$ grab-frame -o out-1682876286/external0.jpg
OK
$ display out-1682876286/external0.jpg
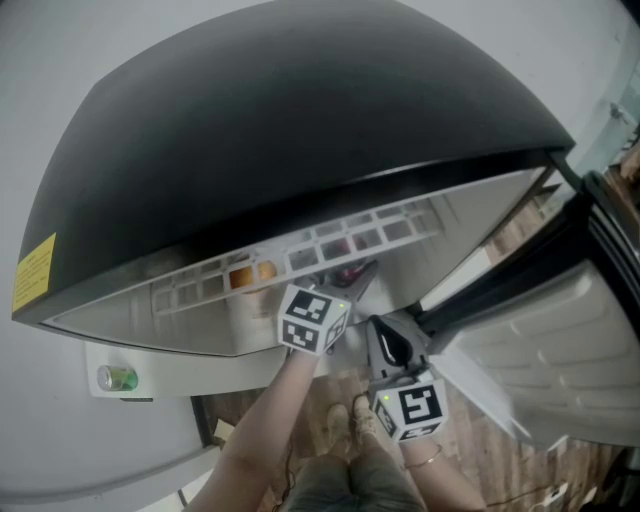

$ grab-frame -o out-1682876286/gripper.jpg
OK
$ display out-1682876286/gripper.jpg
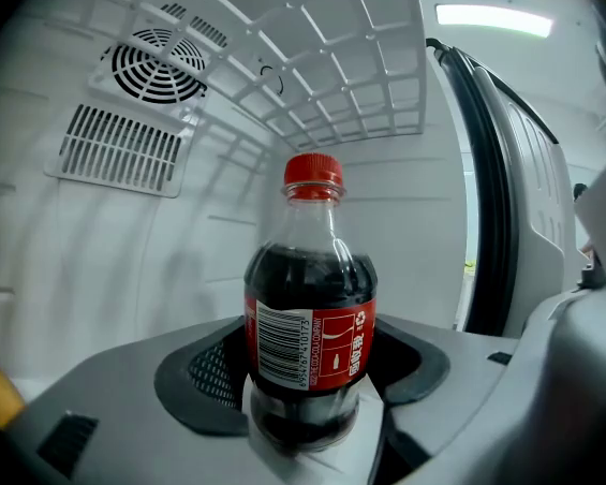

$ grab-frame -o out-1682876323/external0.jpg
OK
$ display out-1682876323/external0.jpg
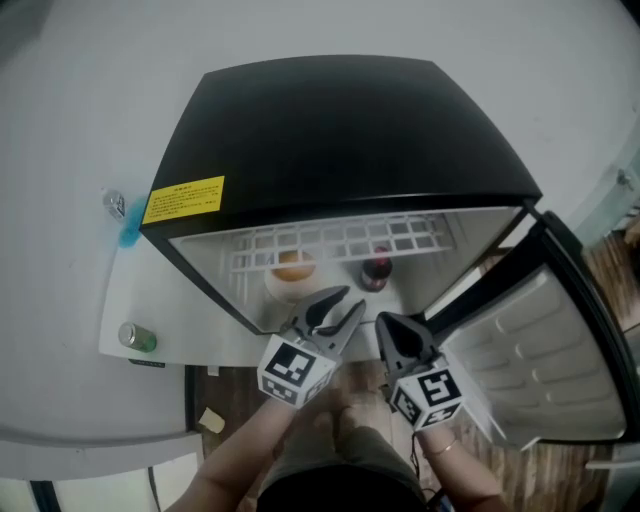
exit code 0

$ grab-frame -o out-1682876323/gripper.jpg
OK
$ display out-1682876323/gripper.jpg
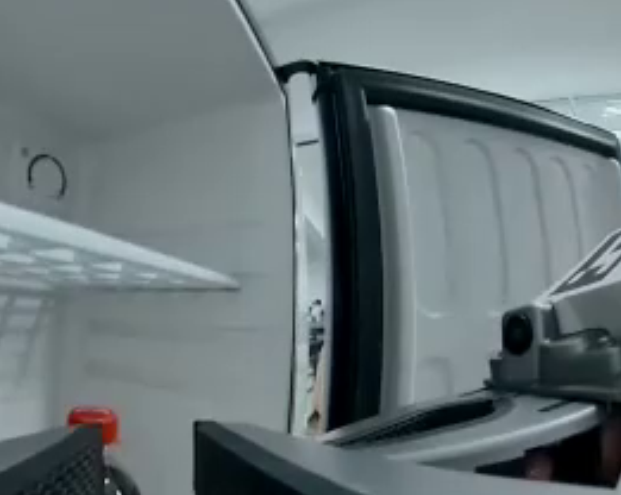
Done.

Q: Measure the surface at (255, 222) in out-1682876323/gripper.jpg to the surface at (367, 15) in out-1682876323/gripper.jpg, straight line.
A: 108.9 inches
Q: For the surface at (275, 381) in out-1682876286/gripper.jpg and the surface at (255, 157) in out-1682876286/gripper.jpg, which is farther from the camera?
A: The surface at (255, 157) in out-1682876286/gripper.jpg
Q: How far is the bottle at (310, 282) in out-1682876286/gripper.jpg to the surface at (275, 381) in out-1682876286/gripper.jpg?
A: 2.2 inches
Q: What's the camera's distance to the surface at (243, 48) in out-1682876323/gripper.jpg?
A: 9.0 inches
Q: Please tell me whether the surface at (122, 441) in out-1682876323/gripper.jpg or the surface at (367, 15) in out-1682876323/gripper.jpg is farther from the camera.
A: The surface at (367, 15) in out-1682876323/gripper.jpg
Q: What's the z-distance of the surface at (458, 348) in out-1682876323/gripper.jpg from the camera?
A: 11.7 inches
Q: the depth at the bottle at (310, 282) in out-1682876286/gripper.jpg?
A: 2.5 inches
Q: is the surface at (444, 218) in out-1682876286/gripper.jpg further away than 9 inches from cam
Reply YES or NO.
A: NO
